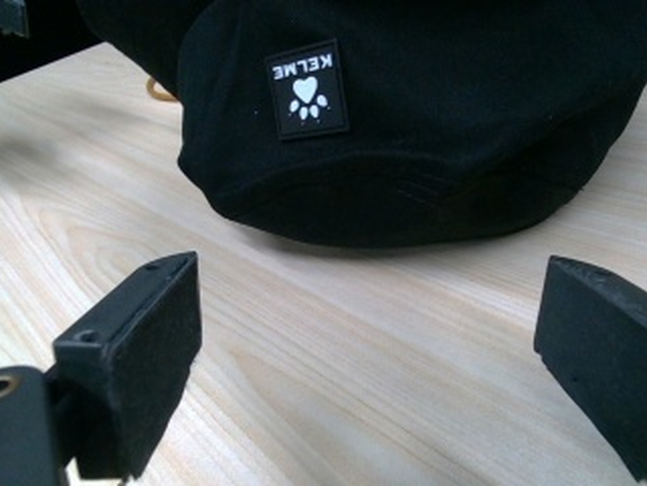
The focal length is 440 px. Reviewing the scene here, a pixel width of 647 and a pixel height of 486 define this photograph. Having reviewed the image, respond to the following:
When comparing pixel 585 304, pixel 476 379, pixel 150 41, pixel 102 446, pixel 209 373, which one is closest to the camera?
pixel 102 446

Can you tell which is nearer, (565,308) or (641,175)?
(565,308)

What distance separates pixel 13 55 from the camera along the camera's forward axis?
1051mm

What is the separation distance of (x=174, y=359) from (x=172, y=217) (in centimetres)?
18.5

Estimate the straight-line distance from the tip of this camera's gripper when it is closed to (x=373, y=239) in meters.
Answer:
0.07

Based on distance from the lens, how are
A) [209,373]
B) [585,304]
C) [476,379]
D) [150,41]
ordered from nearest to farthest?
1. [585,304]
2. [476,379]
3. [209,373]
4. [150,41]

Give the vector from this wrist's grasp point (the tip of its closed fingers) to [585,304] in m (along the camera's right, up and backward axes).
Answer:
(0.040, -0.005, 0.030)

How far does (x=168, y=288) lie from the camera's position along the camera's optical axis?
70 mm

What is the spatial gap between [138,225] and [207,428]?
141mm

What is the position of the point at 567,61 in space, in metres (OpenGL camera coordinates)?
(0.084, 0.062, -0.150)

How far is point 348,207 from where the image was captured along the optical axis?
0.564 feet

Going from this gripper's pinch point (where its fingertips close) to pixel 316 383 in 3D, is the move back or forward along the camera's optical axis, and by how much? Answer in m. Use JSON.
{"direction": "forward", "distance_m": 0.038}

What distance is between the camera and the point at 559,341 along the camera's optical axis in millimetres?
90

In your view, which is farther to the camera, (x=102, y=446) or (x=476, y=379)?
(x=476, y=379)

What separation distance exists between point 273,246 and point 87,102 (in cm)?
34.3

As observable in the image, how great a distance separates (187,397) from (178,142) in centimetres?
21.6

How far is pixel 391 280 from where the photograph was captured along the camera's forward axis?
0.18 meters

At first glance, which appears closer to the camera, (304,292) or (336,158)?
(336,158)

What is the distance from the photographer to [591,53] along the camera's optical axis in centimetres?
15.1

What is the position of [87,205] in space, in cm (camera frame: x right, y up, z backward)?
(-15.0, 2.4, -27.9)

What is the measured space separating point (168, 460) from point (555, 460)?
115mm

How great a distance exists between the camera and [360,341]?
0.526ft

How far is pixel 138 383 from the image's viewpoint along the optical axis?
0.06 m

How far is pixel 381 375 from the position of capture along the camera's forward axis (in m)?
0.15

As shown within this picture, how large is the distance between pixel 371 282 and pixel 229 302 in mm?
61

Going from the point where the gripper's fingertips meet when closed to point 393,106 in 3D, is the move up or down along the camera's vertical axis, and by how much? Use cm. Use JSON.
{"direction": "up", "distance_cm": 5.4}

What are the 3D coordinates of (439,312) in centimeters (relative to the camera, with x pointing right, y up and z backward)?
(4.3, -2.6, -16.3)
